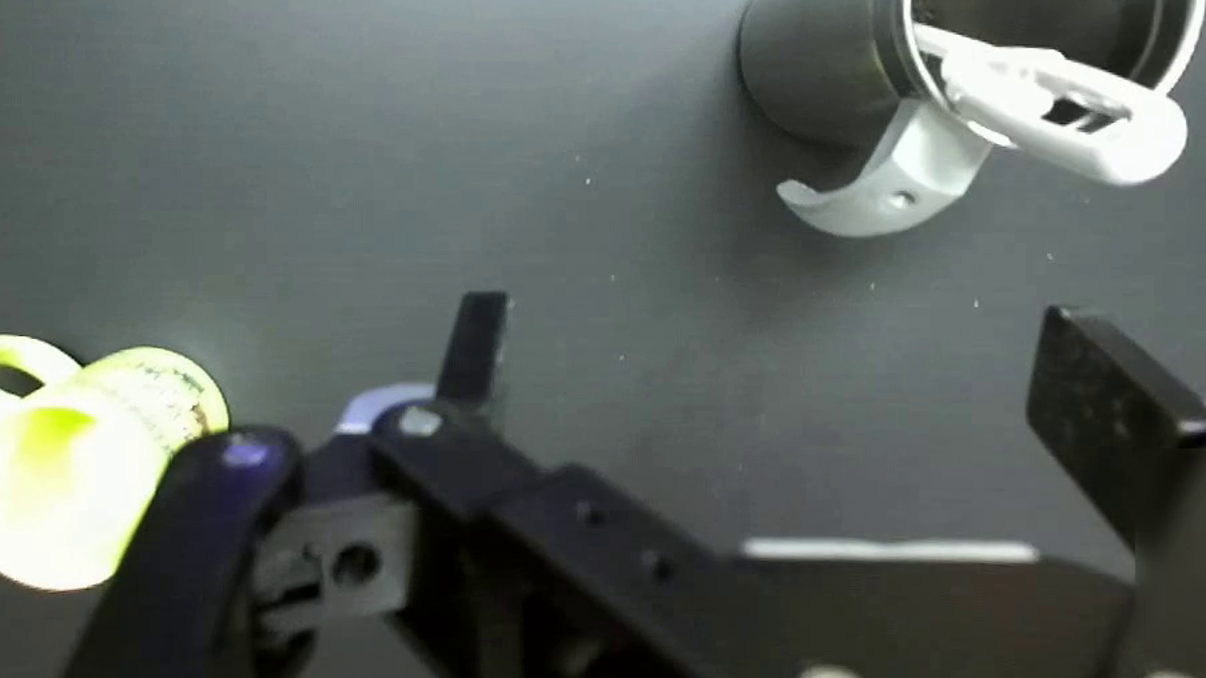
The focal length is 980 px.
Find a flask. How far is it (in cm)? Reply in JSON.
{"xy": [828, 40], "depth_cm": 35.1}
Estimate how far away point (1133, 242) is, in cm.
51.8
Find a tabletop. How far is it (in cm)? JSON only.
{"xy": [533, 74], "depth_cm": 49.9}
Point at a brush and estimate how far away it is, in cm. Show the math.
Location: (1017, 100)
Edge pixels: (1025, 151), (1062, 55)
Apparent size = sqrt((1062 - 1025)^2 + (151 - 55)^2) = 103 px
Actual size: about 2.5 cm
Distance = focal length * actual size / apparent size = 980 * 2.5 / 103 = 23.8 cm
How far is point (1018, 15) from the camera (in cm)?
34.9
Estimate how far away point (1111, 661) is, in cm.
7.4
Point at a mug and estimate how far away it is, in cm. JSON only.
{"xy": [88, 462], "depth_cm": 44.2}
